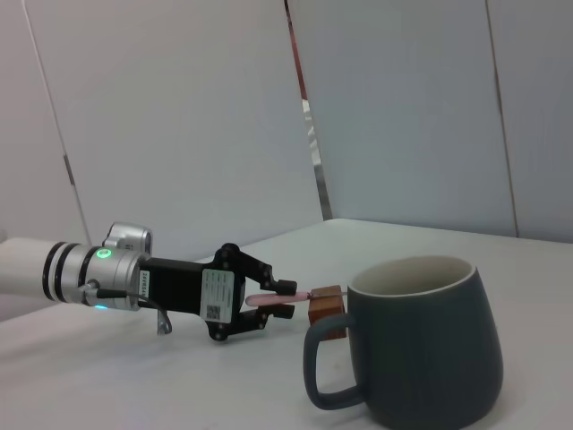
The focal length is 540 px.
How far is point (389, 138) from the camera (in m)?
0.83
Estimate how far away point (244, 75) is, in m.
0.92
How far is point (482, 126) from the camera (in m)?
0.68
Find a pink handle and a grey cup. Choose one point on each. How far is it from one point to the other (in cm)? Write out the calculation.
Pink handle: pixel (255, 300), depth ≈ 50.7 cm
Grey cup: pixel (418, 320), depth ≈ 30.7 cm
Gap in the image plane ≈ 10.7 cm
Depth gap = 50.7 − 30.7 = 20.0 cm
Total distance = √(gap in the image plane² + depth gap²) = √(10.7² + 20.0²) = 22.7 cm
